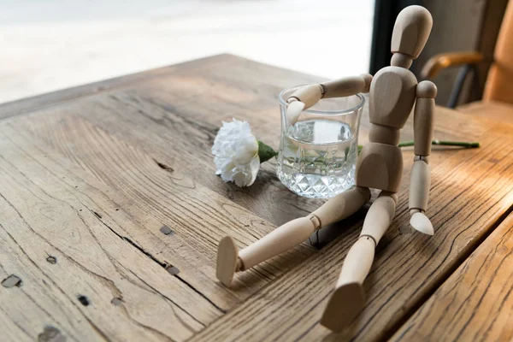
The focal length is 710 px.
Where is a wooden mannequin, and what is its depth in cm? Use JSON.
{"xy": [368, 170], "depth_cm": 59.3}
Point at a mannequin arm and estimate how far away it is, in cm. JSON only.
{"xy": [422, 156], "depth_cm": 57.5}
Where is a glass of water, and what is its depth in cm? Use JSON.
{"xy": [320, 146], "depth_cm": 61.9}
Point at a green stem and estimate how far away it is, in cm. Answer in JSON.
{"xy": [439, 143], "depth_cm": 74.9}
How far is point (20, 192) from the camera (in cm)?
65.2
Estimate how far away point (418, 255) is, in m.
0.562
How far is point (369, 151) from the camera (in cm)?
58.7
